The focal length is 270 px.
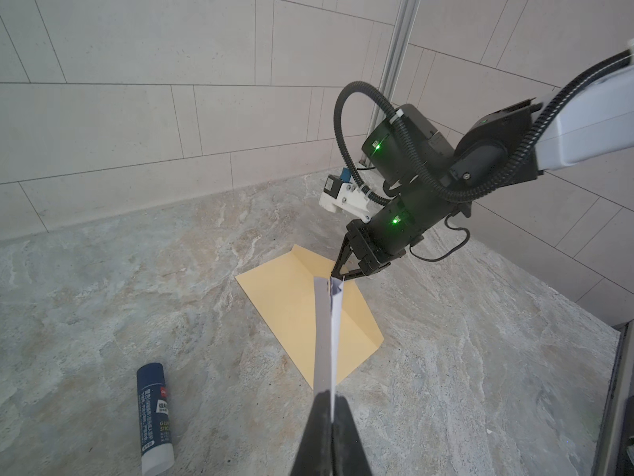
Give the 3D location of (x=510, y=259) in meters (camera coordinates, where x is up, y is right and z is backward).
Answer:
(-0.052, 0.489, -0.648)

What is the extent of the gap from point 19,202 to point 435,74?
0.868 metres

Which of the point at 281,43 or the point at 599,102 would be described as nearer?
the point at 599,102

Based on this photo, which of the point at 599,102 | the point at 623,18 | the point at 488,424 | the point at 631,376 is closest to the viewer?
the point at 599,102

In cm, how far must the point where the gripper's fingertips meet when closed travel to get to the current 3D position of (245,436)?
24.6

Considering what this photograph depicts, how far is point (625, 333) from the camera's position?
1.596ft

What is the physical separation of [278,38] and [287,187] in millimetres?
282

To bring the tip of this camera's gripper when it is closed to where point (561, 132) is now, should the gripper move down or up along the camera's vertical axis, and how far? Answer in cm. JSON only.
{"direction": "up", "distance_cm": 13.5}

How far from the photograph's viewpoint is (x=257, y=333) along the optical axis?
1.203ft

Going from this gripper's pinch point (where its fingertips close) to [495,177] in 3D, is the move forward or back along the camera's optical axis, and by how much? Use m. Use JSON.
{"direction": "forward", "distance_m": 0.148}

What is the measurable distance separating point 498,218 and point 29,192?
3.048ft

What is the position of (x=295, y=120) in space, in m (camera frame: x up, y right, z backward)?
(0.266, -0.054, -0.672)

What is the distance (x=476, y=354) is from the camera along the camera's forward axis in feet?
1.290

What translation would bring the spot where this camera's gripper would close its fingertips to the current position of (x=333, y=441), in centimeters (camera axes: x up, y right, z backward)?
(0.6, 0.2, 2.4)

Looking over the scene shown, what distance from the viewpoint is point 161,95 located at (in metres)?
0.483

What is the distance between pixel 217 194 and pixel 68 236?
270 mm

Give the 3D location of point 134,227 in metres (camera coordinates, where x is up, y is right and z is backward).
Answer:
(0.016, -0.324, -0.488)

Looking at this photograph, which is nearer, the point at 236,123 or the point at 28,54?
the point at 28,54

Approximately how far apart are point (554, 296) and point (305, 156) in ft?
2.141

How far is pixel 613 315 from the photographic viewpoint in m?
0.523

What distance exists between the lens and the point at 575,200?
531 mm

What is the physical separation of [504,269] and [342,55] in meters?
0.593

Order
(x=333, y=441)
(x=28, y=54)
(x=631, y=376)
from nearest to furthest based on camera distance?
1. (x=333, y=441)
2. (x=28, y=54)
3. (x=631, y=376)

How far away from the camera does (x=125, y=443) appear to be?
25.8 centimetres

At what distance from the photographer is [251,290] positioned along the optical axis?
0.422 meters

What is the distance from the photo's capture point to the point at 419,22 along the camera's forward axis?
26.66 inches
